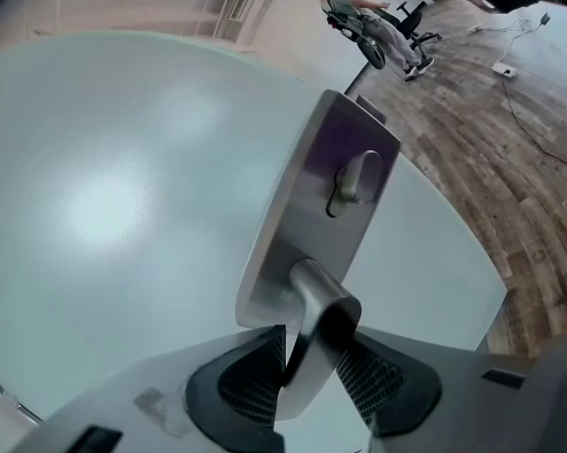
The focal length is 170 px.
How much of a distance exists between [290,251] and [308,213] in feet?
0.083

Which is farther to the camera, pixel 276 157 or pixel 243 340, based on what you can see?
pixel 276 157

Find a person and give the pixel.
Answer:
(367, 20)

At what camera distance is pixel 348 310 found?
0.221 ft

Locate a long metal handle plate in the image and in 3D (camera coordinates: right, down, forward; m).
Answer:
(321, 196), at (0.023, -0.019, 0.104)

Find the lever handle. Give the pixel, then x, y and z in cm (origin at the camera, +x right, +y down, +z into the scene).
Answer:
(321, 322), at (1.6, 4.1, 6.5)

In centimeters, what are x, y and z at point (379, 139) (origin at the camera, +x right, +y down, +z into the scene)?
(6.5, -6.3, 10.4)

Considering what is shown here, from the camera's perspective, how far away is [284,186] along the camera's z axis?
0.335 ft

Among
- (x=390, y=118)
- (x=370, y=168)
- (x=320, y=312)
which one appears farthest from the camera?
(x=390, y=118)

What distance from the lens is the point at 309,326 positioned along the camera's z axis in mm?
67

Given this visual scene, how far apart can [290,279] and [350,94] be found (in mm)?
4942

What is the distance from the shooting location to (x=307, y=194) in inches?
4.03

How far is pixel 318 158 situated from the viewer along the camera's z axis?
0.101 meters

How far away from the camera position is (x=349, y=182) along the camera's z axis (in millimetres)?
98

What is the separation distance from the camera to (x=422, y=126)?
47.03 inches

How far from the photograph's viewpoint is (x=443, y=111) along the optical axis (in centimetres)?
98.8

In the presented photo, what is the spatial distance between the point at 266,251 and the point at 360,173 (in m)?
0.074

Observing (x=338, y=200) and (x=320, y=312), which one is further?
(x=338, y=200)

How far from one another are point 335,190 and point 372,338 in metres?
0.085

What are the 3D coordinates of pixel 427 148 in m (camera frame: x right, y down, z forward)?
(1.161, -0.683, 1.092)
